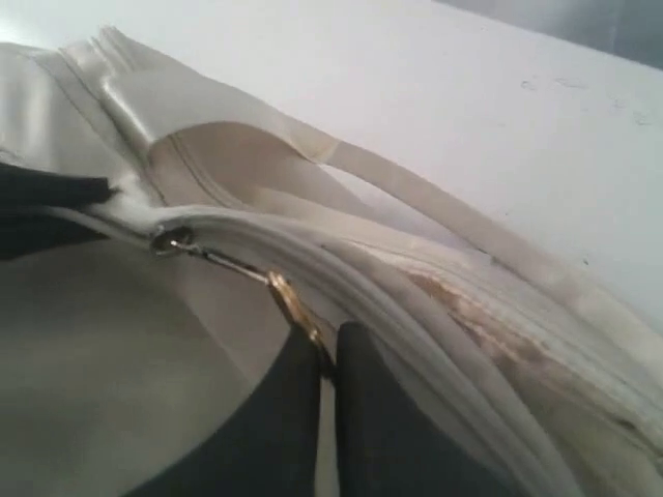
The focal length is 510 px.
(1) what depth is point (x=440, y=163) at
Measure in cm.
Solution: 33 centimeters
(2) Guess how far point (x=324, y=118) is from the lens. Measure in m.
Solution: 0.37 meters
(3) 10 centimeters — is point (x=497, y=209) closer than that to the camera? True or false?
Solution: False
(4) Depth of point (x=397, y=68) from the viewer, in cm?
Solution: 37 centimeters
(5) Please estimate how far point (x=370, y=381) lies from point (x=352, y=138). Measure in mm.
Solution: 283 millimeters
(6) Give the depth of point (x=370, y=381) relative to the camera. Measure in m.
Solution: 0.09 meters
